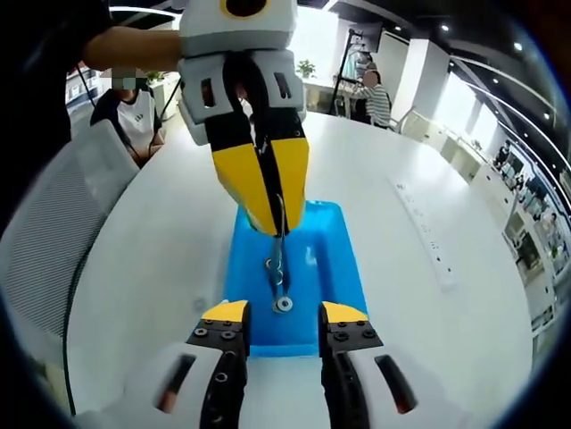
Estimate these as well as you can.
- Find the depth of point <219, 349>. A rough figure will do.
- 60 millimeters
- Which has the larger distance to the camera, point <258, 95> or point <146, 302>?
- Point <146, 302>
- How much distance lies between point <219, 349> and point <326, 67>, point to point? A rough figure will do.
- 3769 millimeters
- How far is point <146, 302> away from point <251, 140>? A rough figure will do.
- 210 millimeters
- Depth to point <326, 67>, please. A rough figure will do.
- 2528 millimeters
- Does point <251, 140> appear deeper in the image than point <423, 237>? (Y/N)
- N
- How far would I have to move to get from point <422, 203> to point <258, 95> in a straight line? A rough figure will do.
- 430 millimeters
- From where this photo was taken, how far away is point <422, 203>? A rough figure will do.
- 361 millimeters
